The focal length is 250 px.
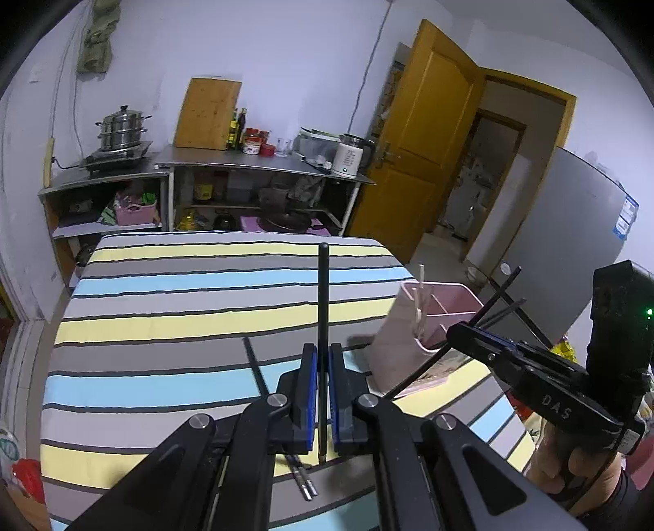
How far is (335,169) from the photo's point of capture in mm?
1298

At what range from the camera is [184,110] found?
1.010 meters

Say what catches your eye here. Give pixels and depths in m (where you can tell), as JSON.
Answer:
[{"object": "striped table", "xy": [184, 286], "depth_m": 0.391}, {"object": "black chopstick", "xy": [323, 286]}, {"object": "yellow door", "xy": [433, 134], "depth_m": 1.425}, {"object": "grey fridge", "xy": [572, 228]}, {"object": "pink utensil holder", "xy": [393, 351], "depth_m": 0.328}]

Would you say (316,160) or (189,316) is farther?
(316,160)

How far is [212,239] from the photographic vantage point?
0.528 meters

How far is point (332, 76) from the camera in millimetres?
1226

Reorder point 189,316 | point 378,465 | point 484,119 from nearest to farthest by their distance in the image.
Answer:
point 378,465 → point 189,316 → point 484,119

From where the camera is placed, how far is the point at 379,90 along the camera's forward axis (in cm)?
140.2

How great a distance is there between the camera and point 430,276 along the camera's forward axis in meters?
2.306

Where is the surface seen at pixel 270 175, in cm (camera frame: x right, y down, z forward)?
(-34.3, -70.8, 147.4)

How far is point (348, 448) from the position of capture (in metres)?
0.066

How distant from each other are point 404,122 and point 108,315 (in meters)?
1.695

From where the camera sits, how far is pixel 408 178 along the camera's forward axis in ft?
5.278

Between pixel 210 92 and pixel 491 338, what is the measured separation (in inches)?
63.35

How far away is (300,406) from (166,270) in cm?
44.2

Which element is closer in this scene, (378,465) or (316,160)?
(378,465)

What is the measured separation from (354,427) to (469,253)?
11.068 ft

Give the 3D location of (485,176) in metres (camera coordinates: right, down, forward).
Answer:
(2.538, -1.714, 3.080)
